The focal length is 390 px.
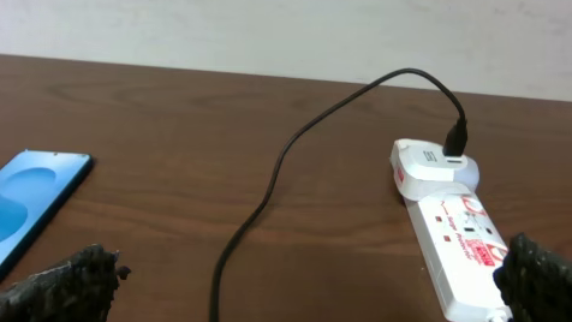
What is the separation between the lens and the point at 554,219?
0.364 metres

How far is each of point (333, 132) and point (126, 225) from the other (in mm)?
256

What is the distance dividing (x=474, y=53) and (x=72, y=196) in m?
0.567

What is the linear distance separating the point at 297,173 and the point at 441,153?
0.471 feet

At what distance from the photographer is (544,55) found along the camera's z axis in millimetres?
578

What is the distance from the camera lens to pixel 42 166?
0.375m

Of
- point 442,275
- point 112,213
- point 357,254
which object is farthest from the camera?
point 112,213

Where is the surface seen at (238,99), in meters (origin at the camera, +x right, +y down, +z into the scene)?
(-0.065, -0.087, 0.543)

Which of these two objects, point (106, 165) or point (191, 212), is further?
point (106, 165)

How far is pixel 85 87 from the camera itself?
549 mm

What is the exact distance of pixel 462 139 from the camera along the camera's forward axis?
0.343m

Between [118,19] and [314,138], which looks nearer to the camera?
[314,138]

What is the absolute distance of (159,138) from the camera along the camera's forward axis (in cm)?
45.0

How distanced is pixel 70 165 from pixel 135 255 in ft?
0.433

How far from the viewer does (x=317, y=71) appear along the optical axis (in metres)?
0.610

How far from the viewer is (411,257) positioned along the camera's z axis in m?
0.319

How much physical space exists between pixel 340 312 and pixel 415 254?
0.290 feet

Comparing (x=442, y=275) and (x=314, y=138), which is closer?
(x=442, y=275)

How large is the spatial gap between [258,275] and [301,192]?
10.5 cm

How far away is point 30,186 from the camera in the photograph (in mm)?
350

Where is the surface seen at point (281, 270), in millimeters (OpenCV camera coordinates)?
(-3, 84, 304)

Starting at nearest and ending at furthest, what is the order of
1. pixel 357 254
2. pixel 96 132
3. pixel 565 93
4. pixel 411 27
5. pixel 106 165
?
pixel 357 254 < pixel 106 165 < pixel 96 132 < pixel 411 27 < pixel 565 93

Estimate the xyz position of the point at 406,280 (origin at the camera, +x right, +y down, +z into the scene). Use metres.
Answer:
(0.093, 0.092, 0.301)
